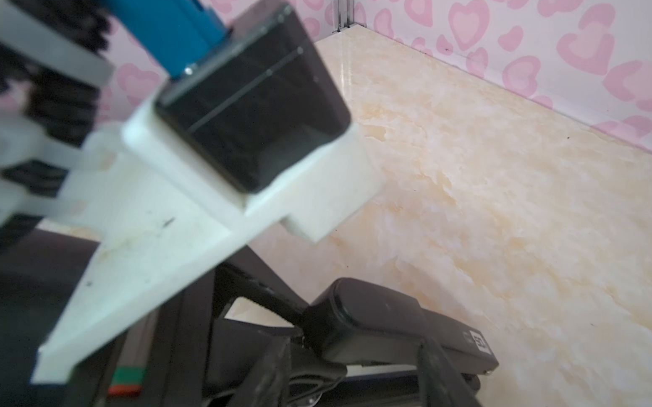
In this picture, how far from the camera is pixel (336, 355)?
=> about 0.121m
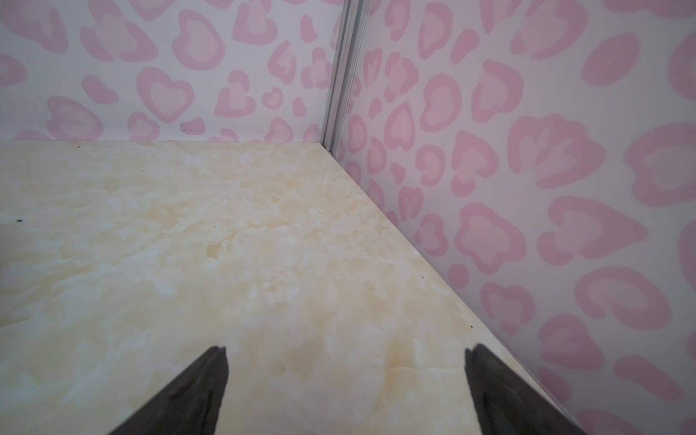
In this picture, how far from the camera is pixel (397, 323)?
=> about 0.248m
